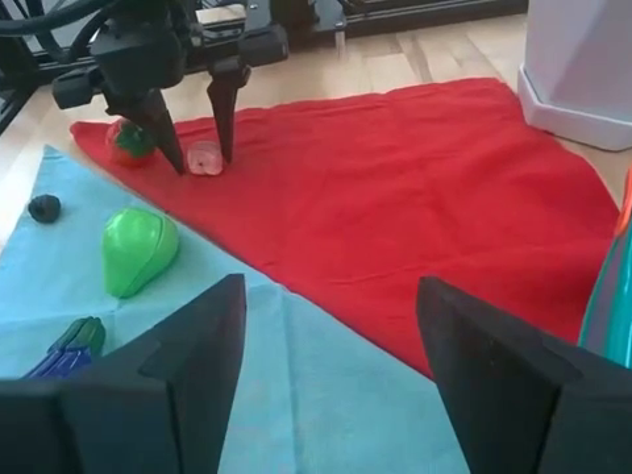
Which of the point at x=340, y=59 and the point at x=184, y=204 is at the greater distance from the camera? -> point at x=340, y=59
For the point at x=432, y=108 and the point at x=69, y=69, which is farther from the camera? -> point at x=69, y=69
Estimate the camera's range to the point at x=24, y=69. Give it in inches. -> 20.9
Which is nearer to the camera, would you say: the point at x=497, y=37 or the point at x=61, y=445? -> point at x=61, y=445
